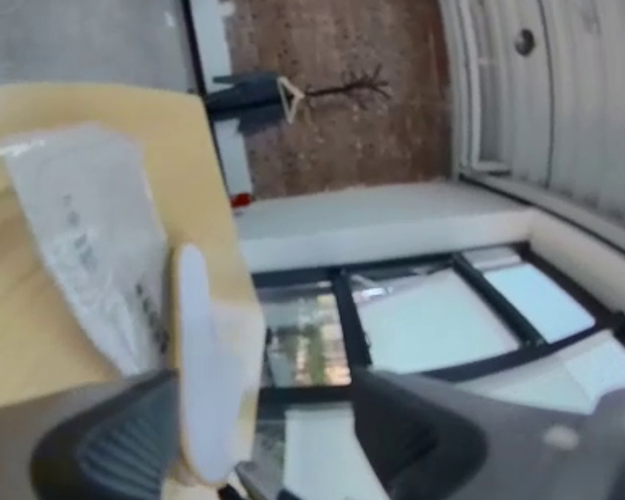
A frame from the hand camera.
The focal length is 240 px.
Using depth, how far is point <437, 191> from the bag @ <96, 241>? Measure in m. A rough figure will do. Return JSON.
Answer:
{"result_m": 2.6}
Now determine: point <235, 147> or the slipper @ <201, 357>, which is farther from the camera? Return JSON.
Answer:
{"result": "point <235, 147>"}
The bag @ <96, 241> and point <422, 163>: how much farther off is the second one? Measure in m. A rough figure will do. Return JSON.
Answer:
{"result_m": 2.4}
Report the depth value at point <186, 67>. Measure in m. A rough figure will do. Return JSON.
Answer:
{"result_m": 1.8}
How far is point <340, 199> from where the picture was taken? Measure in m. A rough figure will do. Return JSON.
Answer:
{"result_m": 2.3}
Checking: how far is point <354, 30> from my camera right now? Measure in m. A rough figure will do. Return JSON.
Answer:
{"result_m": 1.9}
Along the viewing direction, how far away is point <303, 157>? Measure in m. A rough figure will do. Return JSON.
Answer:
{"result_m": 2.4}
